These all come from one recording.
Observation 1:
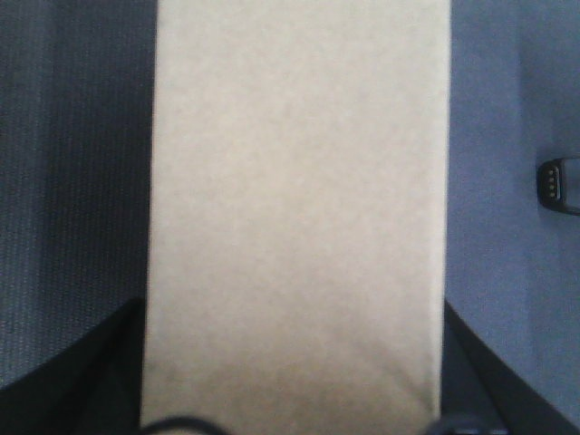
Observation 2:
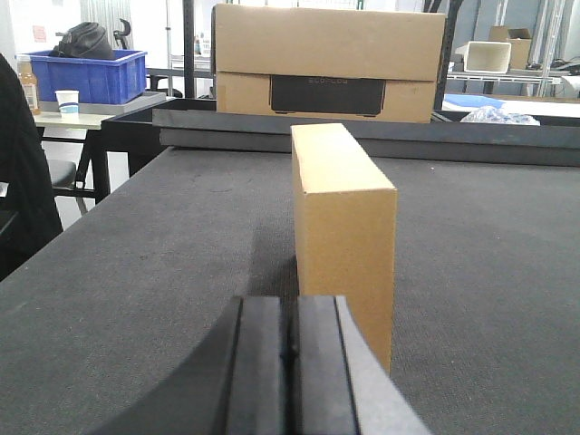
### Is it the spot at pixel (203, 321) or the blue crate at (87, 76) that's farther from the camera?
The blue crate at (87, 76).

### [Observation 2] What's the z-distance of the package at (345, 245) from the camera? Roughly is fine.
26 centimeters.

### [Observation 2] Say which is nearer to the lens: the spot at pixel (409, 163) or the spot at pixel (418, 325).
The spot at pixel (418, 325).

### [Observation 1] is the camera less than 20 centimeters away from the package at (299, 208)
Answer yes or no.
Yes.

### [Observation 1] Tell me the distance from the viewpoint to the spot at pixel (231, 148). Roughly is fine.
8 centimeters.

